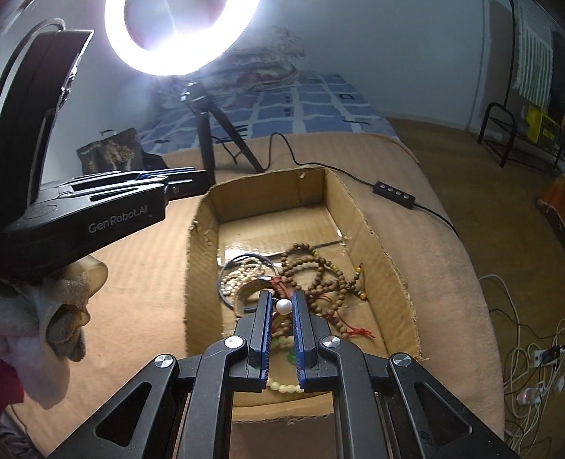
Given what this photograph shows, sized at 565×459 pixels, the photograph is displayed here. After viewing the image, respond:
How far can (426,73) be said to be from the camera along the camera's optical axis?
1098 mm

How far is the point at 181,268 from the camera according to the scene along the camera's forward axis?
280 millimetres

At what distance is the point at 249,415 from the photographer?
0.115 metres

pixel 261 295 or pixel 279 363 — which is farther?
pixel 279 363

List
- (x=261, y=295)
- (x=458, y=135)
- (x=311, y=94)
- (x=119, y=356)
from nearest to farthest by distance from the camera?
(x=261, y=295), (x=119, y=356), (x=311, y=94), (x=458, y=135)

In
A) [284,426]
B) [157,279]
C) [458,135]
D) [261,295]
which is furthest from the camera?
[458,135]

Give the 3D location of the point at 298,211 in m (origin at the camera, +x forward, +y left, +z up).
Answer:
(0.320, -0.022, 0.025)

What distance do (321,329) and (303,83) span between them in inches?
46.60

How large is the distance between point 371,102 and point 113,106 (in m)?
1.543

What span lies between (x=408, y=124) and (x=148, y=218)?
1728mm

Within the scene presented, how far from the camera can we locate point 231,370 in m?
0.066

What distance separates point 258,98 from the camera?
32.73 inches

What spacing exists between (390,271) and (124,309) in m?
0.319

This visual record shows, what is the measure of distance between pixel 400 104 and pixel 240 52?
46.25 inches

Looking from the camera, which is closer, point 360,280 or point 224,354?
point 224,354

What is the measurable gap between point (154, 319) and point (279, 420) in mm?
196

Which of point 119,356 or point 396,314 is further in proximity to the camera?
point 119,356

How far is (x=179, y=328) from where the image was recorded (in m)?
0.222

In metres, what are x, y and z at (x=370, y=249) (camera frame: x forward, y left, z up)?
(0.215, -0.087, -0.020)

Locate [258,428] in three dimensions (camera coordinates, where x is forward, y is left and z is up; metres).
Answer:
(0.148, 0.022, -0.178)

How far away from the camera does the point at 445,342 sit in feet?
0.582

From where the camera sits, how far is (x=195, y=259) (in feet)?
0.734

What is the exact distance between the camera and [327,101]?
74.2cm
